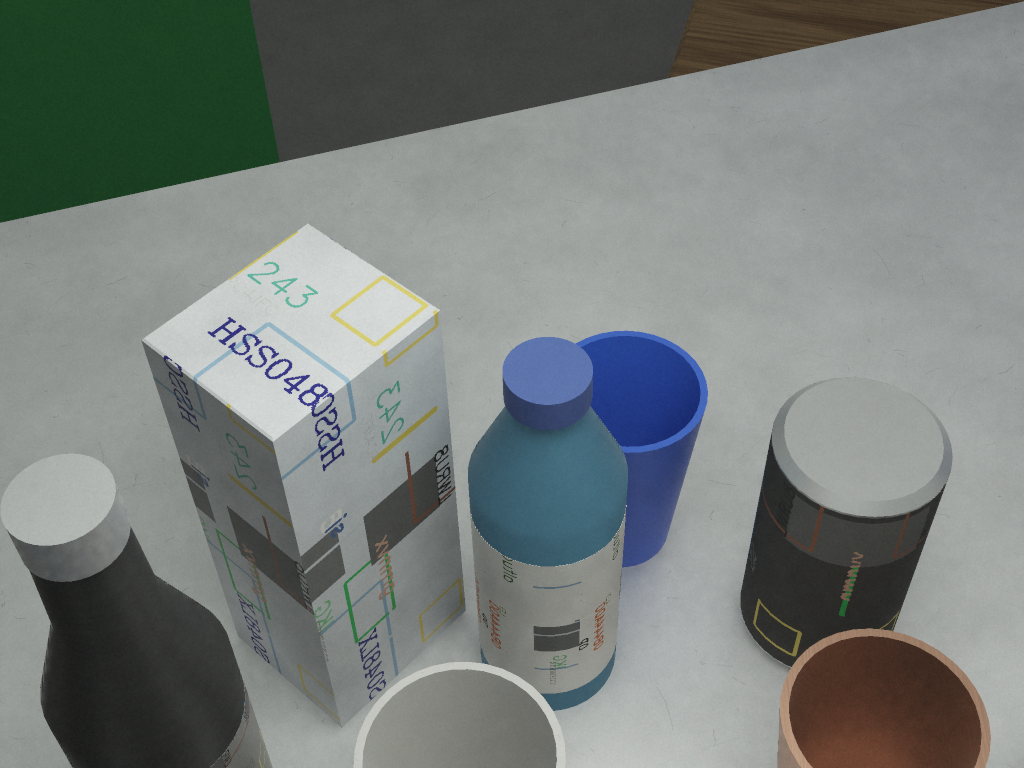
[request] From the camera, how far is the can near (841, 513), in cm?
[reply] around 49.7cm
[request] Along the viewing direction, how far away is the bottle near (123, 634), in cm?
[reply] around 39.4cm
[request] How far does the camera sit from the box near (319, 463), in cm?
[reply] around 45.7cm
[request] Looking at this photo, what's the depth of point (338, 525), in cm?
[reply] around 48.7cm
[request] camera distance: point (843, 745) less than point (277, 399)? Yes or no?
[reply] no
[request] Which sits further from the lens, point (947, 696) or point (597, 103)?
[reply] point (597, 103)
